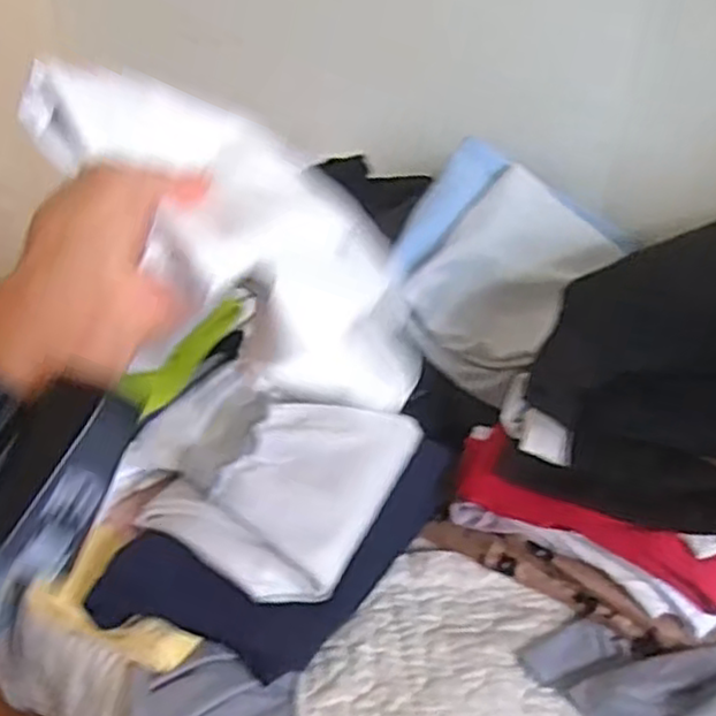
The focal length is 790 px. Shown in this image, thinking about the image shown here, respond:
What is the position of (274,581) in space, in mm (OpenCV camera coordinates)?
(-69, 185, 639)

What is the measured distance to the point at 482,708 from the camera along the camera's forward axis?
61.5 centimetres

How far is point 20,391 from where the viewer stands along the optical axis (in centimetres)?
28.2

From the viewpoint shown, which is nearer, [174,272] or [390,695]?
[174,272]

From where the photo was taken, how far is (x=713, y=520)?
60.5cm

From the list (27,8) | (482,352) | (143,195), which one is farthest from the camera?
(27,8)

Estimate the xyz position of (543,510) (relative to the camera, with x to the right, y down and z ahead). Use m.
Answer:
(0.156, 0.130, 0.674)

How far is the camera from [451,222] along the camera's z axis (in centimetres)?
83.5

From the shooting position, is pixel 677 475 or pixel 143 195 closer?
pixel 143 195

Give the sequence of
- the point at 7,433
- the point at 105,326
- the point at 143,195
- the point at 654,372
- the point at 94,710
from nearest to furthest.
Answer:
1. the point at 7,433
2. the point at 105,326
3. the point at 143,195
4. the point at 654,372
5. the point at 94,710

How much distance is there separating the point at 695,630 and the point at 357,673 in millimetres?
269

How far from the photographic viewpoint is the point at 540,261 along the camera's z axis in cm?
82.9

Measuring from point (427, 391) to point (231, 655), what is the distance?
35.3cm

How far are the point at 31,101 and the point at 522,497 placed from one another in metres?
0.489

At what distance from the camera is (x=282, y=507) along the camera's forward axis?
2.190ft

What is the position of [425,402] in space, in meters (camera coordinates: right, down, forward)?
(0.071, 0.049, 0.854)

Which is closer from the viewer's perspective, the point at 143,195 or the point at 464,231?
the point at 143,195

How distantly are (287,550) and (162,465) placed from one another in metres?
0.189

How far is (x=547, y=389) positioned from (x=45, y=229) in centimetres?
39.5

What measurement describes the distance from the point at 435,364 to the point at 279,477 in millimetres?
205

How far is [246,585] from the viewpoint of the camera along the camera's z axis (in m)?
0.638

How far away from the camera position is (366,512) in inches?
26.96

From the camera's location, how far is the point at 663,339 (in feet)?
1.942
